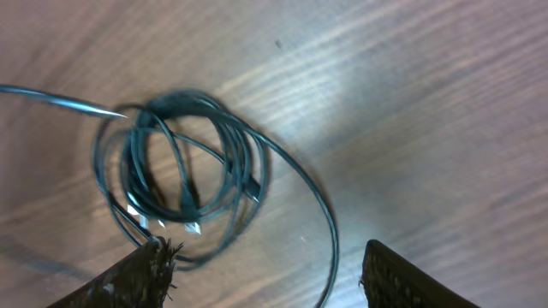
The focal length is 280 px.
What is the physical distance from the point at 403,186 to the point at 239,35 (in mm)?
170

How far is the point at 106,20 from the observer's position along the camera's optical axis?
241 mm

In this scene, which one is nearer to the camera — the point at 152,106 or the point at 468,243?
the point at 468,243

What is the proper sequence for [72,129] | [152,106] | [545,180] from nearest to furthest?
[545,180], [152,106], [72,129]

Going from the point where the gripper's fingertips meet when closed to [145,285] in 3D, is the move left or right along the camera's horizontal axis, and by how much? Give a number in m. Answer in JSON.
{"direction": "left", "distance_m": 0.033}

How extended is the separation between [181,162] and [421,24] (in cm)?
21.1

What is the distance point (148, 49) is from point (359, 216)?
223 mm

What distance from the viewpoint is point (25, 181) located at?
0.287 meters

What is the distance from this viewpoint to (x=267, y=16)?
8.29 inches

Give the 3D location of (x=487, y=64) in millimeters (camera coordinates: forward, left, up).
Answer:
(184, -144, 59)

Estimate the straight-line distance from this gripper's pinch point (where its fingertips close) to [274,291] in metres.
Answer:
0.170

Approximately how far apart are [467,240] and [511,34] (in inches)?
5.65

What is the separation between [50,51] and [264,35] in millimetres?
207

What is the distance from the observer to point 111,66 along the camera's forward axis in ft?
0.807

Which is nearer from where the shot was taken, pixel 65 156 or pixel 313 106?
pixel 313 106

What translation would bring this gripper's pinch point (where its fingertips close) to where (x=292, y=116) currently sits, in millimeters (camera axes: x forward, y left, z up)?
(122, -16, 63)

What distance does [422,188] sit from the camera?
0.667 ft

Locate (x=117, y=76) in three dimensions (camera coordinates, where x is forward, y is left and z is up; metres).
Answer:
(0.246, 0.137, 0.068)

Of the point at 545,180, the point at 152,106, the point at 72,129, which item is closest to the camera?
the point at 545,180

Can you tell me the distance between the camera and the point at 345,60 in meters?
0.203

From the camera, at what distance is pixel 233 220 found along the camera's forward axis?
0.240m

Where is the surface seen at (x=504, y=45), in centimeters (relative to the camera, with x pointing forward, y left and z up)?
(18.0, -15.3, 7.0)

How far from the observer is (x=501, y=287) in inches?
7.91

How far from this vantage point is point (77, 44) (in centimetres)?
25.1

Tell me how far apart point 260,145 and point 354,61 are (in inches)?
3.73

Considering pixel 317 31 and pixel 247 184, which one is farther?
pixel 247 184

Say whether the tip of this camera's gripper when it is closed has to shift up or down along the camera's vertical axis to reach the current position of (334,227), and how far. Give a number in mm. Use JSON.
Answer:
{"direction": "down", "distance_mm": 24}
